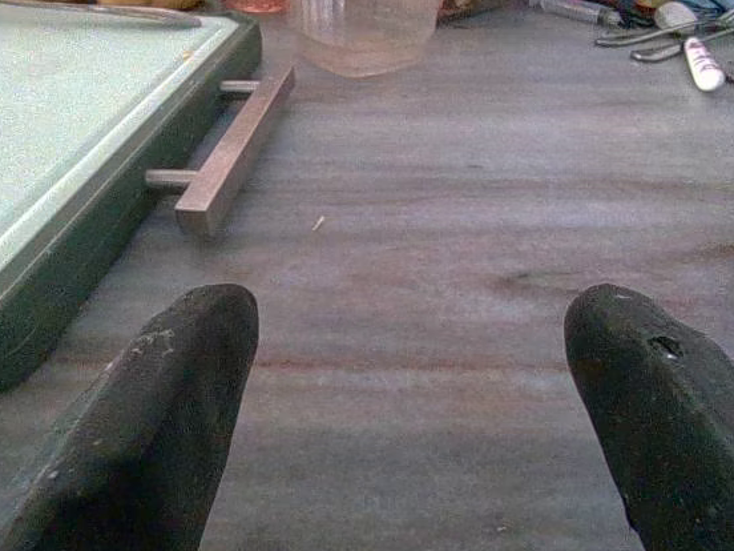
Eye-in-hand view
1. I want to know how far the point at (701, 487) is from the camera.
roughly 6.0 cm
2. Estimate depth: the point at (626, 233).
roughly 18.9 cm
3. Q: distance between the point at (626, 233) and the point at (201, 152)?
roughly 16.7 cm
